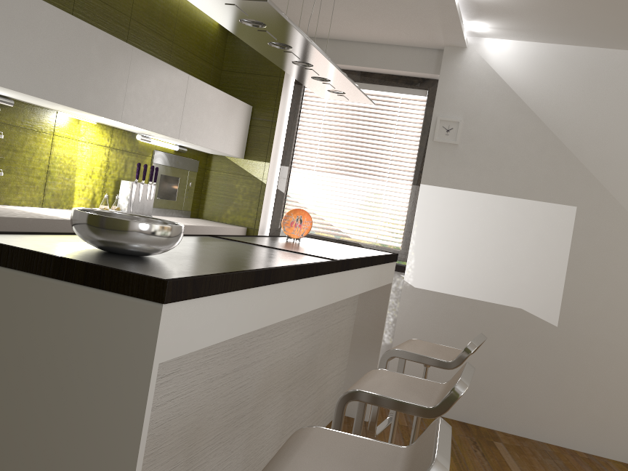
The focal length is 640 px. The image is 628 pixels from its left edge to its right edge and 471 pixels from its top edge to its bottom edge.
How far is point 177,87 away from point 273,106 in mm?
1208

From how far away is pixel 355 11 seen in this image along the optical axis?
4.25 metres

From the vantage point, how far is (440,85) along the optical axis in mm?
4691

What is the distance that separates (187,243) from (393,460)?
1.19 meters

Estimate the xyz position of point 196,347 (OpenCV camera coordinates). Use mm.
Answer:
(-299, 284, 1655)

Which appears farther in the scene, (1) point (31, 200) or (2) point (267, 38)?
(1) point (31, 200)

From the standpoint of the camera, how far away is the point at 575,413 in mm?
4399

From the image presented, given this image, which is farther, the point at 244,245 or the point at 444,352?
the point at 444,352

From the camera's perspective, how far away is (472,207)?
4615 millimetres

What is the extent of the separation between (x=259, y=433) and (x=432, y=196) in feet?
8.00

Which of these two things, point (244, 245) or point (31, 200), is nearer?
point (244, 245)

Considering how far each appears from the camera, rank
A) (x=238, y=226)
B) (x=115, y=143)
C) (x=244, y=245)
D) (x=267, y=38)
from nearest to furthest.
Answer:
(x=267, y=38) < (x=244, y=245) < (x=115, y=143) < (x=238, y=226)

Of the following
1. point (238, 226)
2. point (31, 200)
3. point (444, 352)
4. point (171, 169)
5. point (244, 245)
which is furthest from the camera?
point (238, 226)

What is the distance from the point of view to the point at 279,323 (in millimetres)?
2868

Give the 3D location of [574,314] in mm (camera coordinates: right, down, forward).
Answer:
(1795, 543, 4406)

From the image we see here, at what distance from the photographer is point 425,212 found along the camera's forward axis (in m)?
4.72

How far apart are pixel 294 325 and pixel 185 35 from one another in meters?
2.65

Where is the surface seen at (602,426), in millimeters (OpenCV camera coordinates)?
(1961, 1295, 4346)

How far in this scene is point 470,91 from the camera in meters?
4.63

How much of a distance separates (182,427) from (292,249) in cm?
114

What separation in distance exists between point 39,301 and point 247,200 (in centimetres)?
373

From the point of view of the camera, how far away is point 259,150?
17.2 ft

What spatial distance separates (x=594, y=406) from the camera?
4364 mm
